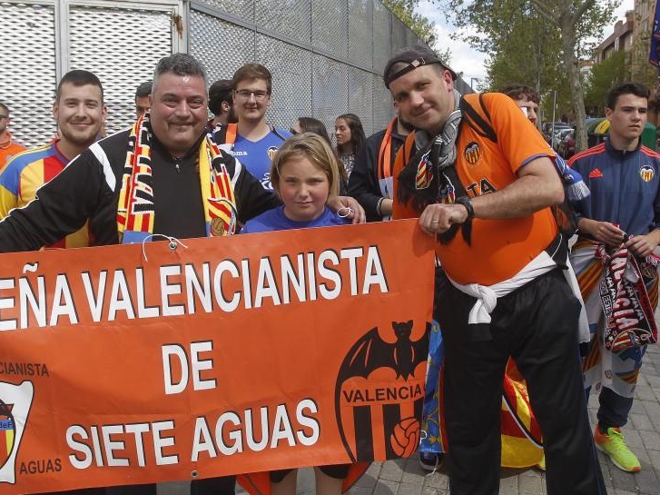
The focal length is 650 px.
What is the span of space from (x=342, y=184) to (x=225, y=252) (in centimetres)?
211

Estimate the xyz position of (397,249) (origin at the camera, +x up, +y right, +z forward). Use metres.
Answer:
(-0.01, 0.27, 2.61)

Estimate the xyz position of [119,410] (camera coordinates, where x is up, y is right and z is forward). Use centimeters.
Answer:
(-60, -78, 238)

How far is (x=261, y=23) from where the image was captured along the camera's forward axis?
847 cm

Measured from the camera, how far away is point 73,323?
235cm

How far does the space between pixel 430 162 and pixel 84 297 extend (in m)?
1.48

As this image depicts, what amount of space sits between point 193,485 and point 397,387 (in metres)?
1.01

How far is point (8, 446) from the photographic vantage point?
2357 mm

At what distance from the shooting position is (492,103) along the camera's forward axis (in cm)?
261

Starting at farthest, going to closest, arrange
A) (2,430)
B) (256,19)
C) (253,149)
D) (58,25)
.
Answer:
(256,19) > (58,25) > (253,149) > (2,430)

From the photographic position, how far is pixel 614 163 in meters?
3.76

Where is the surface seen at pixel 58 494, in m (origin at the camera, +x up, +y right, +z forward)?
(-1.07, -1.18, 2.78)

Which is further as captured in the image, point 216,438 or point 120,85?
point 120,85

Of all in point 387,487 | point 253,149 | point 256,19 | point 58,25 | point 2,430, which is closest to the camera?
point 2,430

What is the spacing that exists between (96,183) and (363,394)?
1.31 metres

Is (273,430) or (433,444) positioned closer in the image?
(273,430)

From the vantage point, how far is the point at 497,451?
2.91 metres

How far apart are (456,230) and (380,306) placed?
1.47 ft

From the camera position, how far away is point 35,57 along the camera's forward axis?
6.35 meters

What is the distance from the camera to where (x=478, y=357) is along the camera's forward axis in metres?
2.79

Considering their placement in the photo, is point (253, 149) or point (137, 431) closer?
point (137, 431)

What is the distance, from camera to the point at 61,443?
2.39 metres

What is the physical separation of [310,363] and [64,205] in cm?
111
